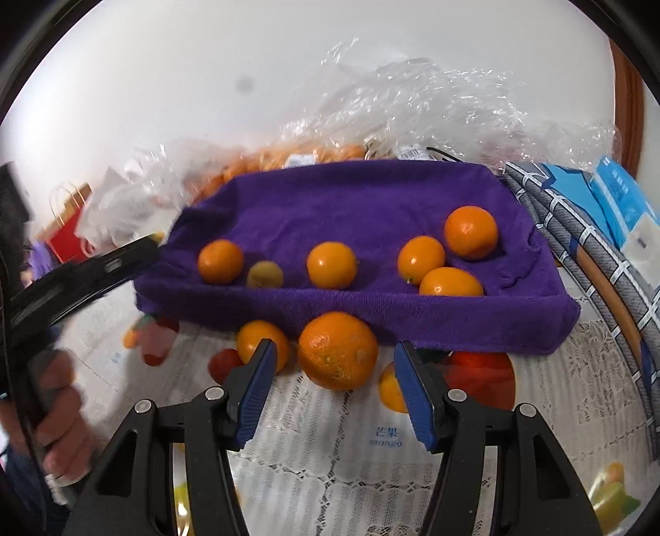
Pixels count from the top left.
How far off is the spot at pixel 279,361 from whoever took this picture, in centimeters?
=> From where the picture was taken, the spot at pixel 279,361 is about 14 centimeters away.
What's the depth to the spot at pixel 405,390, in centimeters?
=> In camera coordinates, the spot at pixel 405,390 has a depth of 9 centimeters.
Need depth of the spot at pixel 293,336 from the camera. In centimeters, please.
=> Looking through the camera, the spot at pixel 293,336 is about 15 centimeters away.
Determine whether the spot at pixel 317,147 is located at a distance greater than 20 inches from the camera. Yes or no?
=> No.
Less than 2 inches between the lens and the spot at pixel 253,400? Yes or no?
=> No.
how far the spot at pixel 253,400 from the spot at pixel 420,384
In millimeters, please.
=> From the spot at pixel 253,400 to the spot at pixel 420,384 it is 59 millimeters.
